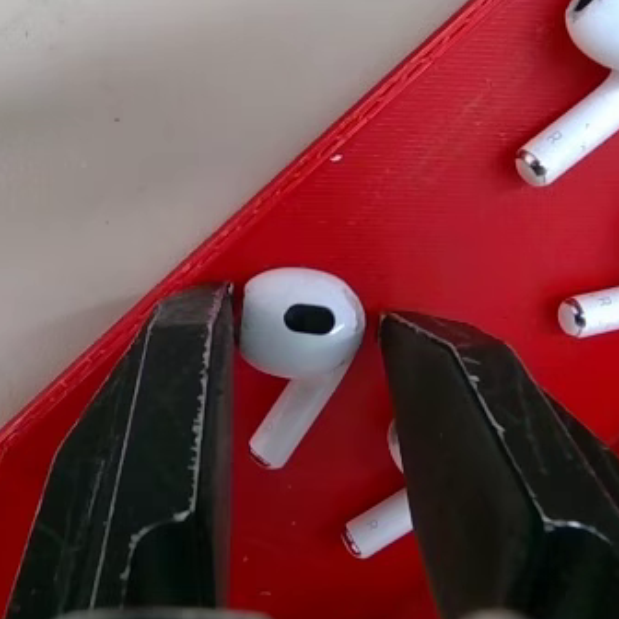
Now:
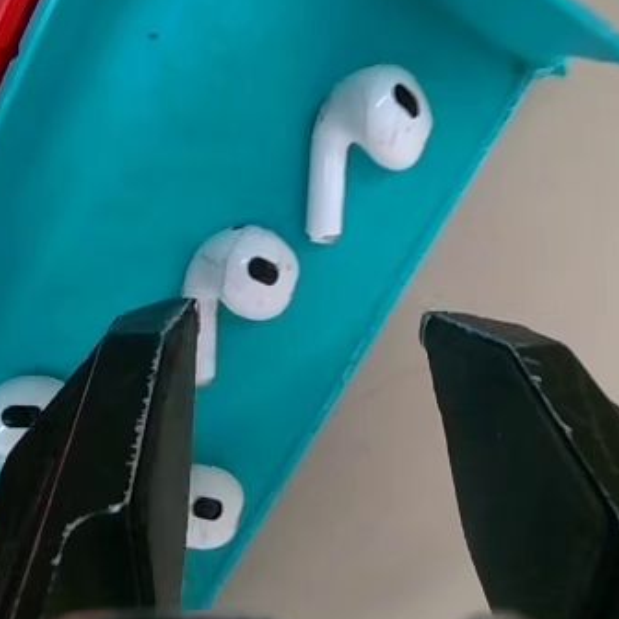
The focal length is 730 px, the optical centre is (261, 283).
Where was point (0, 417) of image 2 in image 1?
out of view
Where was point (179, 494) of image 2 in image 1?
on the gripper
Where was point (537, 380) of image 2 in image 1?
on the gripper
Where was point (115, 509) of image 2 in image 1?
on the gripper
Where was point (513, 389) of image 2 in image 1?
on the gripper
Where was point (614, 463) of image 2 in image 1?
on the gripper
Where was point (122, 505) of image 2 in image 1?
on the gripper
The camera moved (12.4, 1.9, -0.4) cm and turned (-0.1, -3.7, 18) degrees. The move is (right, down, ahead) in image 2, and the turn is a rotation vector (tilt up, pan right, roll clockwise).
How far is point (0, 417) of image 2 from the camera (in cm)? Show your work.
Match in image 1: out of view, so can't triangulate
Depth: about 12.1 cm
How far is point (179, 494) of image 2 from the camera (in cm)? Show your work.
Match in image 1: it moves with the camera, so can't triangulate
Depth: about 8.0 cm
